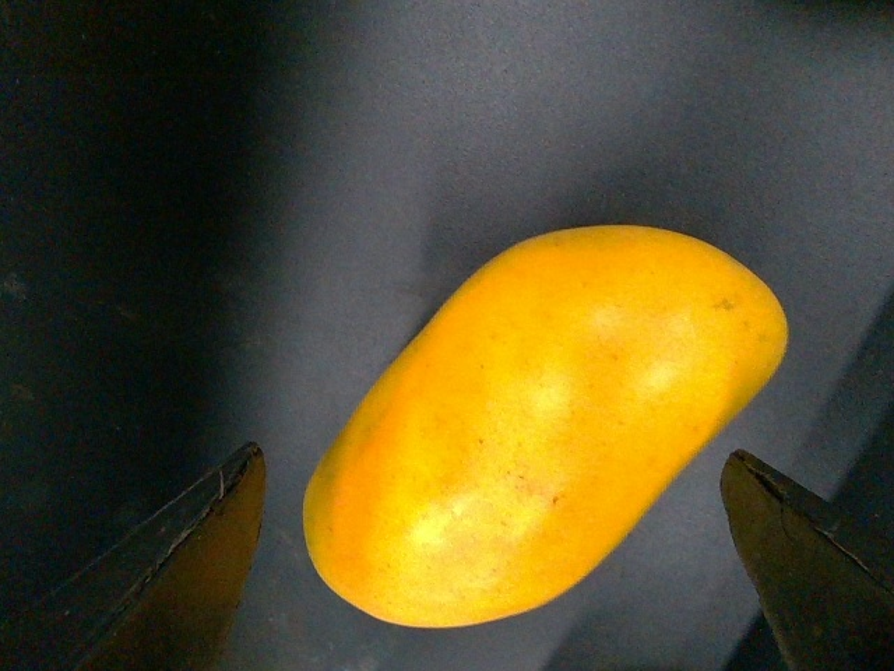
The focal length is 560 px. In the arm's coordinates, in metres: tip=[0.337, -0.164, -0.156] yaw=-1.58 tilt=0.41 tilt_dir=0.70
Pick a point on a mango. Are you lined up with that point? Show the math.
Mango: pixel (548, 424)
Where the gripper would land: (491, 467)
Offset right in the image ≈ 0.009 m
Offset up in the image ≈ 0.009 m
Image right, in the arm's axes = (cos(yaw), sin(yaw)) = (cos(-1.58), sin(-1.58)) = (-0.009, -1.000)
Image up, in the arm's axes = (-sin(yaw), cos(yaw)) = (1.000, -0.009)
Move = offset right × image right + offset up × image up = 0.009 × (-0.009, -1.000) + 0.009 × (1.000, -0.009) = (0.009, -0.009) m
Target = tip + move = (0.337, -0.164) + (0.009, -0.009) = (0.346, -0.173) m
Length of the move = √(0.009² + (-0.009)²) = 0.013 m
Lined up (within 0.02 m)? 0.013 < 0.02, so yes
